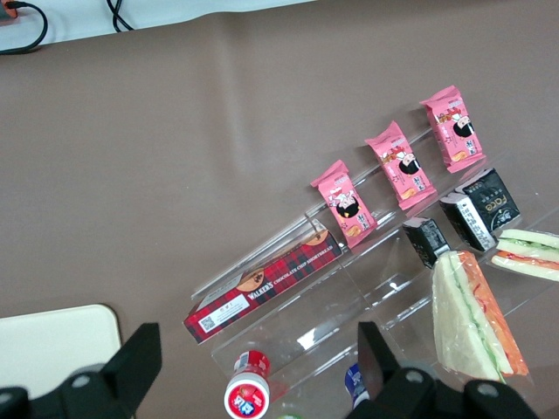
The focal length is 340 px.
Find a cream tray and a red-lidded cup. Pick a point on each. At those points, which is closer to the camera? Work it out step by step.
Cream tray: at (52, 344), depth ≈ 57.3 cm
Red-lidded cup: at (249, 394), depth ≈ 40.5 cm
Comparison: 40.5 < 57.3
Answer: red-lidded cup
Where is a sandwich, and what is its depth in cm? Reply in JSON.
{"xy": [529, 251], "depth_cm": 38.6}
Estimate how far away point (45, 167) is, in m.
0.572
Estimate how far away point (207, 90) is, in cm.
56.7
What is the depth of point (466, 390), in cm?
9.1
